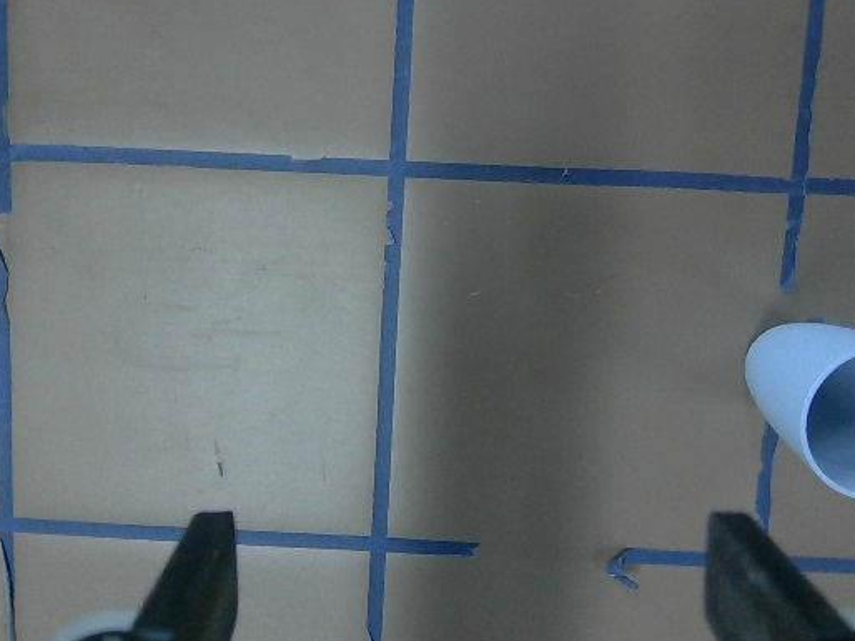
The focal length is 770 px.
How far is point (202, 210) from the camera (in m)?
0.470
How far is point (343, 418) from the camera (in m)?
0.483
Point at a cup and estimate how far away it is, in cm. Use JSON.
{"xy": [845, 393], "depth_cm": 45.6}
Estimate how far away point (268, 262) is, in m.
0.473
